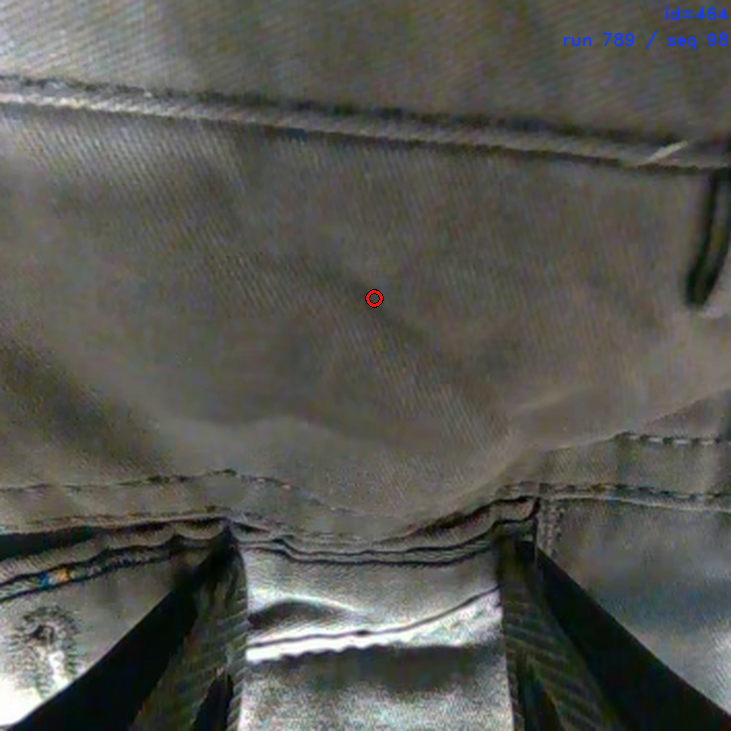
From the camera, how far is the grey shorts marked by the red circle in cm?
7.8 centimetres.
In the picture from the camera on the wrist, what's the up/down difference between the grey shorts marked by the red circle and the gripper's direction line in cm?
4.5 centimetres up.
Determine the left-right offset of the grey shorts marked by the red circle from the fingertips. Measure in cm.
0.1 centimetres to the right.
